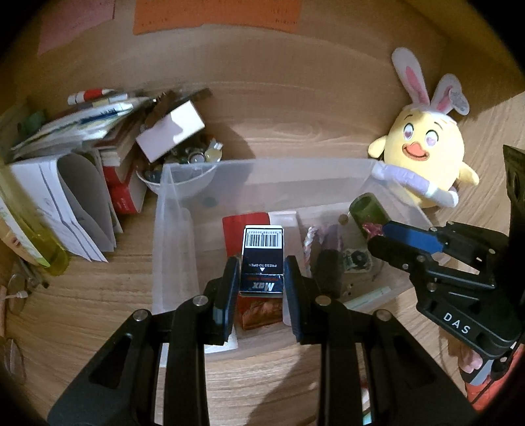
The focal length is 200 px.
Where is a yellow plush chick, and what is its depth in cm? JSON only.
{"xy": [423, 142], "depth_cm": 21.7}
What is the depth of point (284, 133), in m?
0.29
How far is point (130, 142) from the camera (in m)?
0.17
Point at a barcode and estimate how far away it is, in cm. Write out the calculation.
Location: (258, 238)
Edge pixels: (245, 238), (281, 238)
Apparent size = 281 − 245 = 36 px
Real size ≈ 2.4 cm
Distance from the camera = focal length × real size ÷ apparent size = 200 × 2.4 ÷ 36 = 13.3 cm
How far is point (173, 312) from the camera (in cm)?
7.5
